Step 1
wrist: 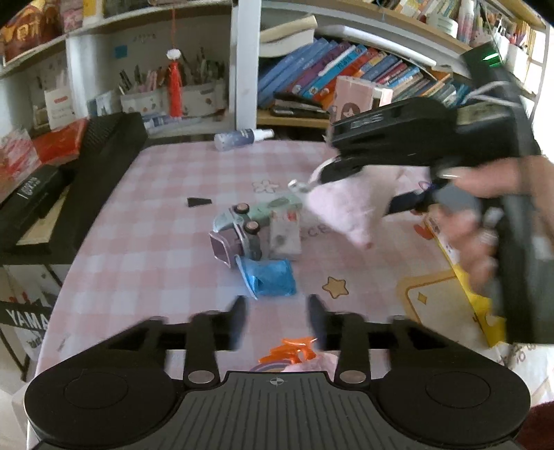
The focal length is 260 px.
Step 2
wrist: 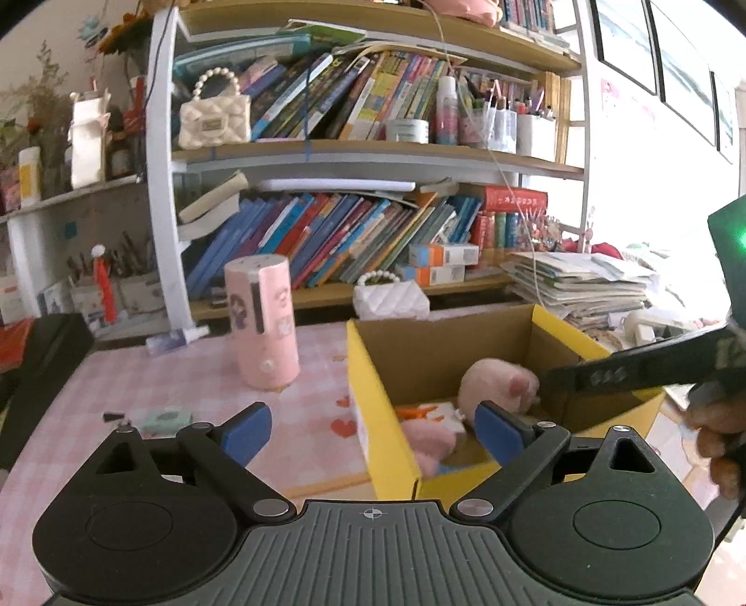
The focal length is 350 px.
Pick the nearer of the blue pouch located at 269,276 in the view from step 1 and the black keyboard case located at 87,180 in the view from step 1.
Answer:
blue pouch
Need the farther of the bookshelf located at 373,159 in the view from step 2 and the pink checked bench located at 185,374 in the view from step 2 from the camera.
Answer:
bookshelf
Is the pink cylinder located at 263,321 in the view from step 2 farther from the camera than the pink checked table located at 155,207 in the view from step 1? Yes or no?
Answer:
Yes.
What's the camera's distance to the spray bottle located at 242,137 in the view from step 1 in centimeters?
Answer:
44.5
